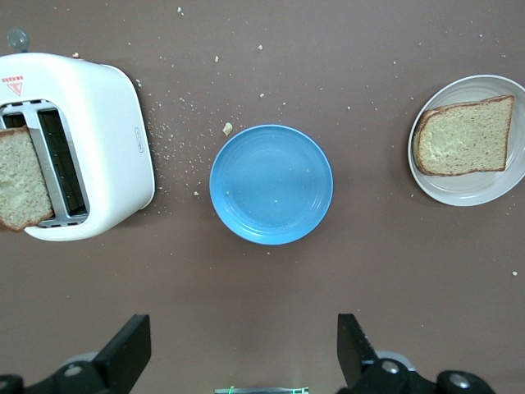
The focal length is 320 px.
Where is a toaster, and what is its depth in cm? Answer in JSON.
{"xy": [77, 106], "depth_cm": 35.6}
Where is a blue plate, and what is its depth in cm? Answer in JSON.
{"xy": [271, 178], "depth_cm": 52.6}
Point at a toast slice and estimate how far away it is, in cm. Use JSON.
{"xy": [462, 137], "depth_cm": 47.9}
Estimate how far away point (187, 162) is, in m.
0.529
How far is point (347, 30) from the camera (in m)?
0.465
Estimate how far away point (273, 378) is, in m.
0.645
